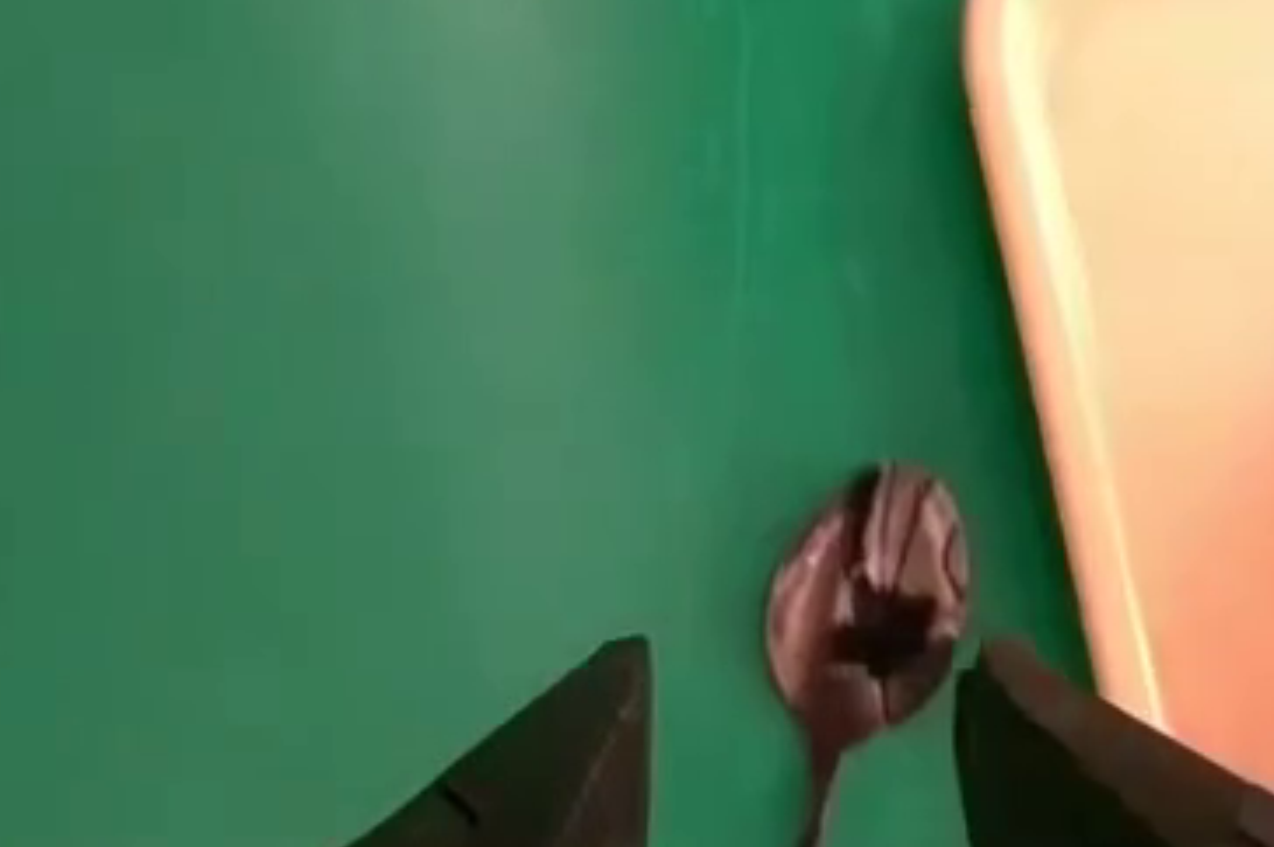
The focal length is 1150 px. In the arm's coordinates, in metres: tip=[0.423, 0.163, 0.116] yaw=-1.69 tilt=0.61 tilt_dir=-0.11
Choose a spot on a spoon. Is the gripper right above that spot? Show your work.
Spoon: pixel (855, 656)
Going straight down, the gripper lands at: (778, 751)
Gap right in the picture ≈ 0.015 m
Gap up in the picture ≈ 0.018 m
Picture right, in the arm's axes = (cos(yaw), sin(yaw)) = (cos(-1.69), sin(-1.69)) = (-0.119, -0.993)
Picture up, in the arm's axes = (-sin(yaw), cos(yaw)) = (0.993, -0.119)
Move = gap right · picture right + gap up · picture up = 0.015 · (-0.119, -0.993) + 0.018 · (0.993, -0.119) = (0.016, -0.017) m
Target = tip + move = (0.423, 0.163) + (0.016, -0.017) = (0.439, 0.146) m
Distance to move = √(0.016² + (-0.017)²) = 0.023 m
Lined up (within 0.02 m)? 0.023 ≥ 0.02, so no
